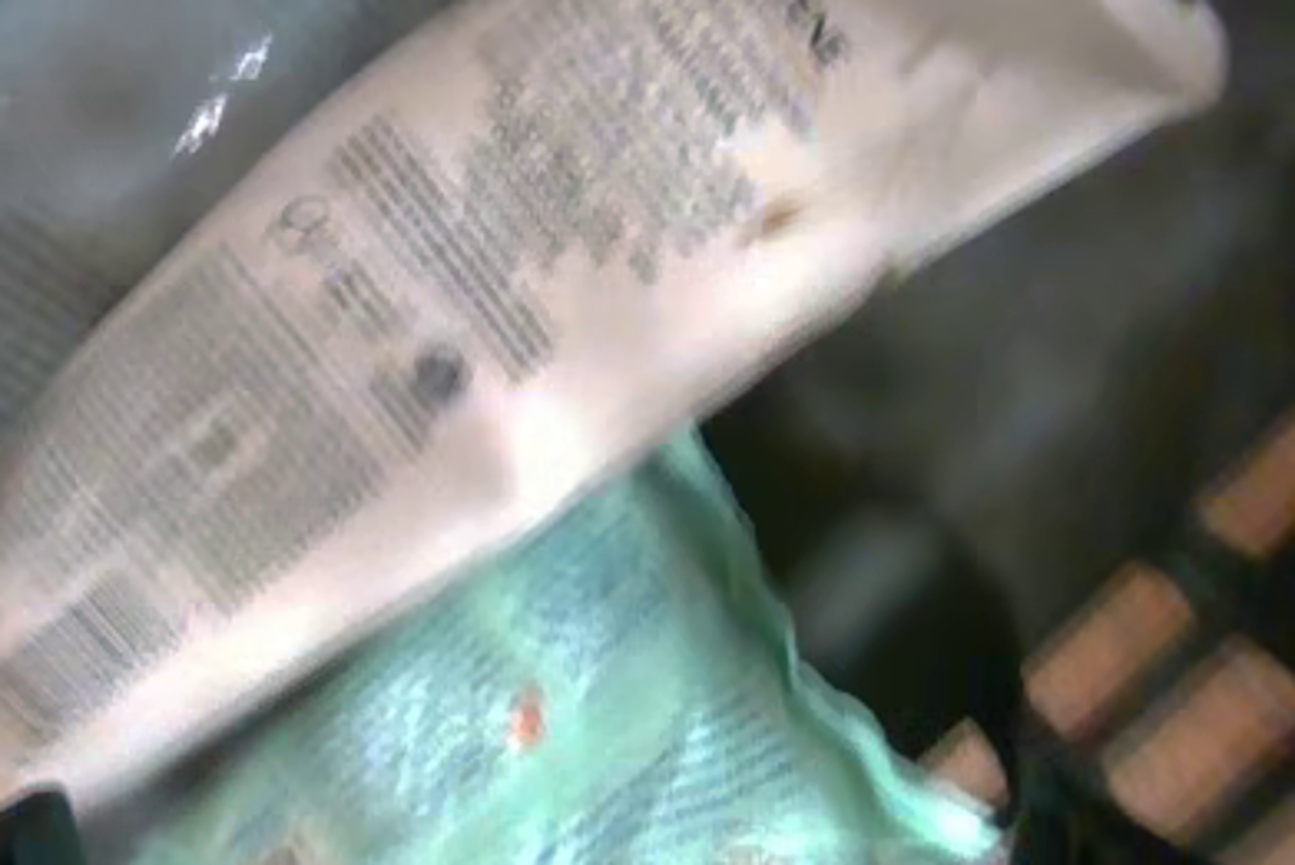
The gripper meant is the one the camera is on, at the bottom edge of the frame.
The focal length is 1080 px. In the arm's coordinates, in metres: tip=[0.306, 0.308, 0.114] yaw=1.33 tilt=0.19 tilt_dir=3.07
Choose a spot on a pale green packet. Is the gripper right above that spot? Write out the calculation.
Pale green packet: at (577, 750)
Going straight down, the gripper lands at: (566, 555)
Offset right in the image ≈ 0.002 m
Offset up in the image ≈ -0.028 m
Image right, in the arm's axes = (cos(yaw), sin(yaw)) = (cos(1.33), sin(1.33)) = (0.238, 0.971)
Image up, in the arm's axes = (-sin(yaw), cos(yaw)) = (-0.971, 0.238)
Move = offset right × image right + offset up × image up = 0.002 × (0.238, 0.971) + (-0.028) × (-0.971, 0.238) = (0.028, -0.005) m
Target = tip + move = (0.306, 0.308) + (0.028, -0.005) = (0.334, 0.303) m
Distance to move = √(0.028² + (-0.005)²) = 0.028 m
Lined up (within 0.02 m)? 0.028 ≥ 0.02, so no
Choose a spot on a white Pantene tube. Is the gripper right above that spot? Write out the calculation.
White Pantene tube: at (806, 54)
Going straight down, the gripper lands at: (566, 555)
Offset right in the image ≈ 0.029 m
Offset up in the image ≈ 0.071 m
Image right, in the arm's axes = (cos(yaw), sin(yaw)) = (cos(1.33), sin(1.33)) = (0.238, 0.971)
Image up, in the arm's axes = (-sin(yaw), cos(yaw)) = (-0.971, 0.238)
Move = offset right × image right + offset up × image up = 0.029 × (0.238, 0.971) + 0.071 × (-0.971, 0.238) = (-0.062, 0.045) m
Target = tip + move = (0.306, 0.308) + (-0.062, 0.045) = (0.244, 0.353) m
Distance to move = √((-0.062)² + 0.045²) = 0.077 m
Lined up (within 0.02 m)? 0.077 ≥ 0.02, so no
